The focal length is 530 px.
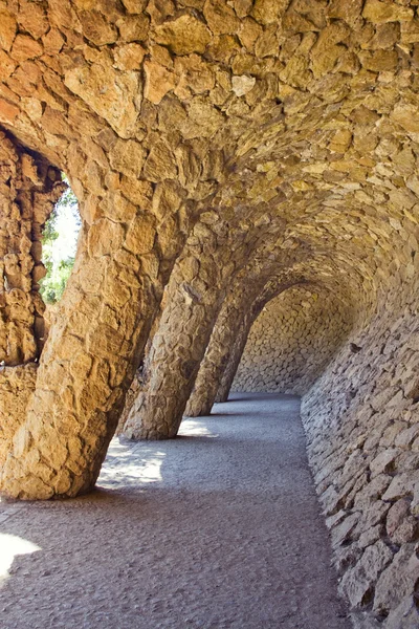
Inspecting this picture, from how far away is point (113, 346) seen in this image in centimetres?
368

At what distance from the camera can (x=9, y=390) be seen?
13.8 feet

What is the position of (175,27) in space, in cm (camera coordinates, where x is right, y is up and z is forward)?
(-19, 158, 293)

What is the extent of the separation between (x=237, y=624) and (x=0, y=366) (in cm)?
291

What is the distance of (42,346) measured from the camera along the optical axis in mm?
4516

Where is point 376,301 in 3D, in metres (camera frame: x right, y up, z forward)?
(2.65, 0.21, 8.41)

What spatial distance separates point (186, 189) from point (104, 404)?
166 centimetres

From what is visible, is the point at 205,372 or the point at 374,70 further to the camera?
the point at 205,372

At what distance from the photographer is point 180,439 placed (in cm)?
661

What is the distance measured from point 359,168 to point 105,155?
8.29 ft

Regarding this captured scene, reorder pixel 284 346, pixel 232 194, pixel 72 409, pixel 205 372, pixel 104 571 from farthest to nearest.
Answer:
pixel 284 346 → pixel 205 372 → pixel 232 194 → pixel 72 409 → pixel 104 571

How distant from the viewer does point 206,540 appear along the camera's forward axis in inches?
121

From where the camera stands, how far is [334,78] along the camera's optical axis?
3.47 m

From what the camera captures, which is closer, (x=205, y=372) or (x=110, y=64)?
(x=110, y=64)

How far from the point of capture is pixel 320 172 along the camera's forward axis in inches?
201

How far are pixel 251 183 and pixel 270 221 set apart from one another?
126 cm

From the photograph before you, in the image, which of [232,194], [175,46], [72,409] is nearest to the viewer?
[175,46]

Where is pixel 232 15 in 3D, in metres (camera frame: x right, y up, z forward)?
(0.12, 1.64, 2.91)

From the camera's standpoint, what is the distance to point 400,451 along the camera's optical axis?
3.16 metres

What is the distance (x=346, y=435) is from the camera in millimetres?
4777

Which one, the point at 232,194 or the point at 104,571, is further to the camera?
the point at 232,194

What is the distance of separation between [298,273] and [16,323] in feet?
24.1

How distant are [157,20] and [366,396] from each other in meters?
3.89
